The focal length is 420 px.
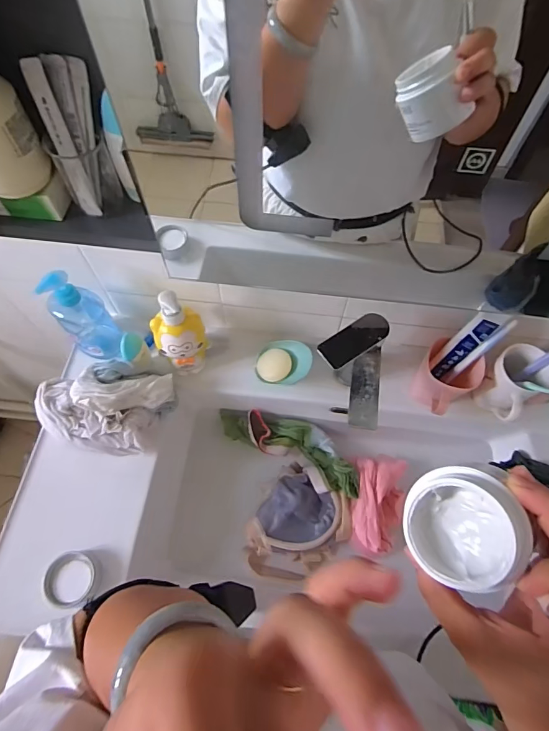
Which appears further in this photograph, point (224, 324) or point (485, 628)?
point (224, 324)

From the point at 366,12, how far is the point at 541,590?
64.4 cm

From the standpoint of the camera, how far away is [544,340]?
66.3 centimetres

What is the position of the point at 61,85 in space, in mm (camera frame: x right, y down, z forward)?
(-187, -246, 364)

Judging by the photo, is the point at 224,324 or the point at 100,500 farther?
the point at 224,324

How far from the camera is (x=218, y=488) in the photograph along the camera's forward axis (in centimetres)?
76.6

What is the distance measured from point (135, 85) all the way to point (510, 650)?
7.662 feet

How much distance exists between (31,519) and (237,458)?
13.26 inches

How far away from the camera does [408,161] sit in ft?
2.283

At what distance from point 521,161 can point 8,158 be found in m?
2.307

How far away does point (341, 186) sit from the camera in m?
0.731

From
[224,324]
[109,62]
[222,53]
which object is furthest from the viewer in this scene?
[109,62]

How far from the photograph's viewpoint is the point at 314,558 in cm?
67.0

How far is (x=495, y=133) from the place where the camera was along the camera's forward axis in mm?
1717

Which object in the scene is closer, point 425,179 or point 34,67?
point 34,67

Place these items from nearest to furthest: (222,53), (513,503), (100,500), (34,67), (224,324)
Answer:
(513,503) < (34,67) < (222,53) < (100,500) < (224,324)

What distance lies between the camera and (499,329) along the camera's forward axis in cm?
60.4

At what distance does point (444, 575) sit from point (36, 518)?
0.594 meters

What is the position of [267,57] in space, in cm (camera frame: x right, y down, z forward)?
(-0.9, -37.6, 50.6)

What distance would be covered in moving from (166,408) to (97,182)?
363 millimetres

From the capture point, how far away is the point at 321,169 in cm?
70.5

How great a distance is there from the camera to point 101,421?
0.620 m

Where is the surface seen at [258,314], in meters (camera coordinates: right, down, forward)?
(-0.029, -0.093, 0.760)
